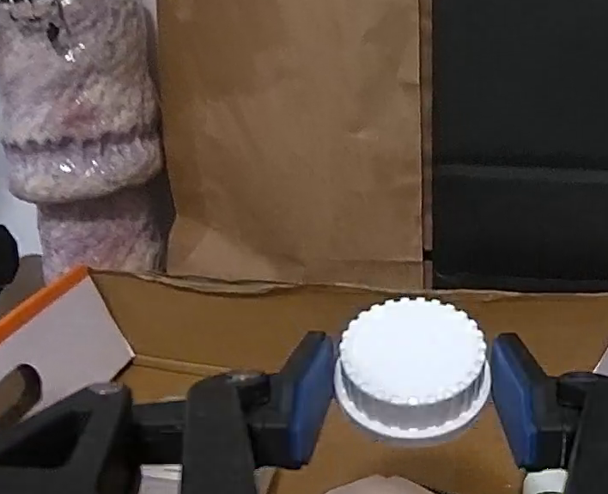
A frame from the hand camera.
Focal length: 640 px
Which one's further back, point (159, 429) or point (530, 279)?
Point (530, 279)
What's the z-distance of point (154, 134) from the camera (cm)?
48.0 cm
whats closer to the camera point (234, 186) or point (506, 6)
Point (506, 6)
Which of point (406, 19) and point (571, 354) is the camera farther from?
Point (406, 19)
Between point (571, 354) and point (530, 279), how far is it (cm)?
5.0 cm
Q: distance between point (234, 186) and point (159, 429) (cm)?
36.1 cm
